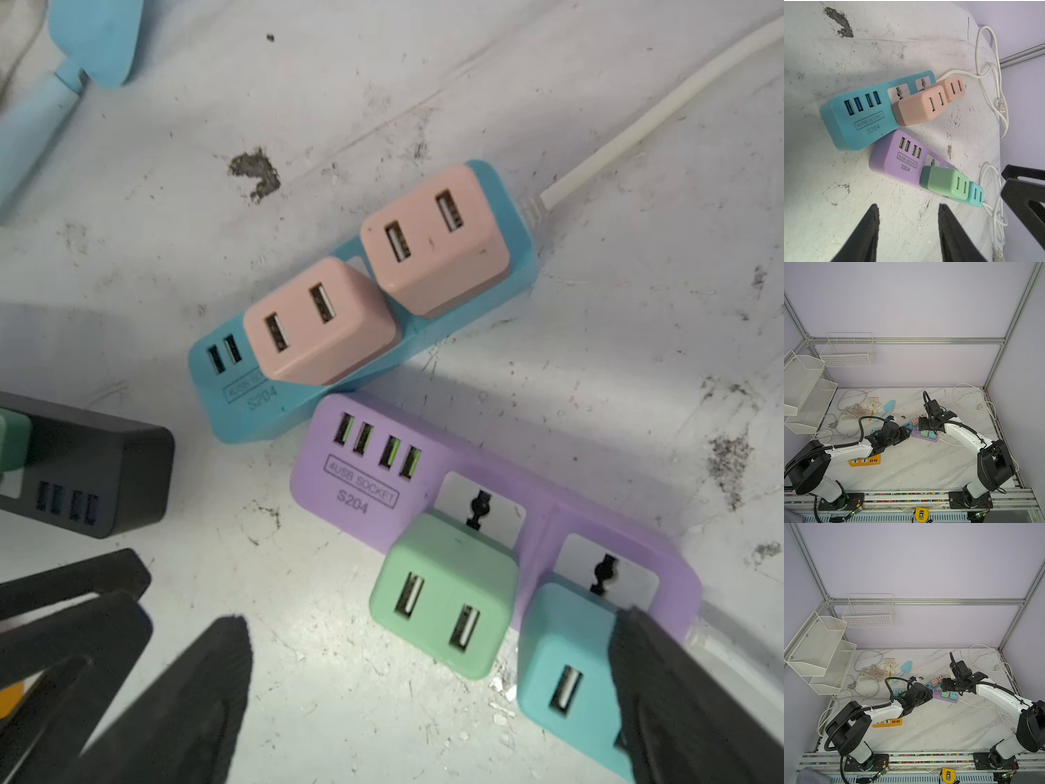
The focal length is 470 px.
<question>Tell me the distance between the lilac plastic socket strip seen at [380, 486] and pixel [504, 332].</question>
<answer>8.4 cm</answer>
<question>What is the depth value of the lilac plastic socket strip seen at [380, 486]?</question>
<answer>19.4 cm</answer>
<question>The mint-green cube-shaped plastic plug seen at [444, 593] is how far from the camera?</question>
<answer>13.9 cm</answer>
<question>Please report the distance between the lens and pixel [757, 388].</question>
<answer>17.7 cm</answer>
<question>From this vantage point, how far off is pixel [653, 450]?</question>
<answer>18.9 cm</answer>
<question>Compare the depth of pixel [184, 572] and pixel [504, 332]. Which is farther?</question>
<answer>Pixel [184, 572]</answer>
